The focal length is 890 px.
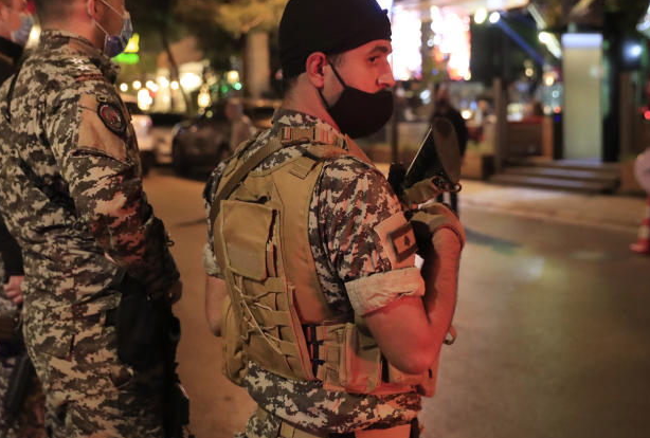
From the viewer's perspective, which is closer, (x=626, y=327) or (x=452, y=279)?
(x=452, y=279)

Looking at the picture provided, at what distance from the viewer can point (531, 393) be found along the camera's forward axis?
5238 millimetres

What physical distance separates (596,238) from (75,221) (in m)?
9.49

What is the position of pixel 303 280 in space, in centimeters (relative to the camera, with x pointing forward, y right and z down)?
(182, -4, 13)

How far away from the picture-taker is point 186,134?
19787 millimetres

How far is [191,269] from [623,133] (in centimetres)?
1066

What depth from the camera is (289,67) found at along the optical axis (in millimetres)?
1949

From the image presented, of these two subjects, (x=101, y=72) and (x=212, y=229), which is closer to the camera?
(x=212, y=229)

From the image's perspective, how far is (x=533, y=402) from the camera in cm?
508

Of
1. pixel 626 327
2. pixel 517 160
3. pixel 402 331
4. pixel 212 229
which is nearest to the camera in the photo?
pixel 402 331

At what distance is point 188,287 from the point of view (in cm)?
834

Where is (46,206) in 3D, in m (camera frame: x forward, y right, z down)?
(2.63, -0.82, -0.04)

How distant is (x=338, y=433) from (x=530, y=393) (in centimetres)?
363

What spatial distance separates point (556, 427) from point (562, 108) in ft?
48.7

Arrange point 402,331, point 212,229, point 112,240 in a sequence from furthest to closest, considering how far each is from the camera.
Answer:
point 112,240
point 212,229
point 402,331

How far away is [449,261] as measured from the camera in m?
1.78

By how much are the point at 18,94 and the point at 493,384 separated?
11.9 feet

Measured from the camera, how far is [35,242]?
8.81 ft

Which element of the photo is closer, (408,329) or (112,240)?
(408,329)

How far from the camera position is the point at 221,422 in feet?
15.9

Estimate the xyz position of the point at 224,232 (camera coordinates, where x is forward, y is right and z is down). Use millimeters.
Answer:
(1931, -217, 29)

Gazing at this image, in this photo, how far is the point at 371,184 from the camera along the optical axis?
1750 mm

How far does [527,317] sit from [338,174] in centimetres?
553
